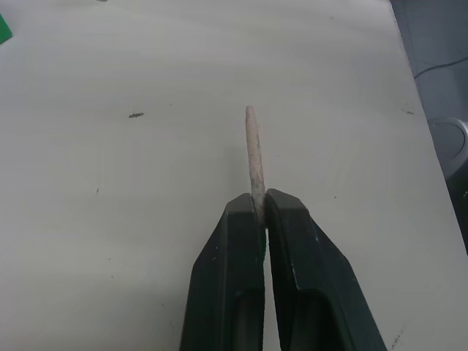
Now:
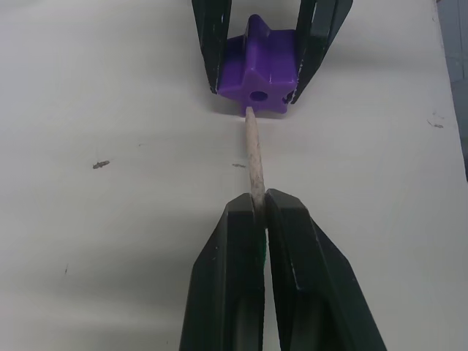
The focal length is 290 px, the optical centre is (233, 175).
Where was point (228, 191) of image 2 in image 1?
[243, 143]
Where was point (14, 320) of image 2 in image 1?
[44, 227]
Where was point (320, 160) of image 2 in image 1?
[318, 128]
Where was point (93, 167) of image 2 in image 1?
[130, 116]
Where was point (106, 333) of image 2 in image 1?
[130, 242]
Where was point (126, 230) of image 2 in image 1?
[154, 164]
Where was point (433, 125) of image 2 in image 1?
[406, 114]
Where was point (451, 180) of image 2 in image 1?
[423, 152]
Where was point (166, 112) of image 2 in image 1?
[192, 86]
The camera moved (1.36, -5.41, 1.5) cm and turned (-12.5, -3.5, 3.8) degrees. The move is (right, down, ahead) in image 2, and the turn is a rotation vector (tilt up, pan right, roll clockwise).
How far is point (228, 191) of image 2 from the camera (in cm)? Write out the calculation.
Same point in image 1: (243, 143)
Lens distortion: small
Without the rotation = (243, 143) rotated by (12.5, 3.5, -3.8) degrees = (257, 75)
Disparity in y = 75 - 191 = -116 px
Pixels from centre = 75 - 175 = -100 px
Depth = (focal length * move down - pixels from centre * move ahead) / disparity = (290 * (-5.41) - (-100) * 1.5) / (-116) = (-1568.9 - (-150)) / (-116) = -1418.9 / (-116) = 12.2 cm
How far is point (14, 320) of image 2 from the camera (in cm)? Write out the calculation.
Same point in image 1: (44, 227)
Lens distortion: small
Without the rotation = (44, 227) rotated by (12.5, 3.5, -3.8) degrees = (73, 174)
Disparity in y = 174 - 320 = -146 px
Pixels from centre = 174 - 175 = -1 px
Depth = (focal length * move down - pixels from centre * move ahead) / disparity = (290 * (-5.41) - (-1) * 1.5) / (-146) = (-1568.9 - (-1.5)) / (-146) = -1567.4 / (-146) = 10.7 cm
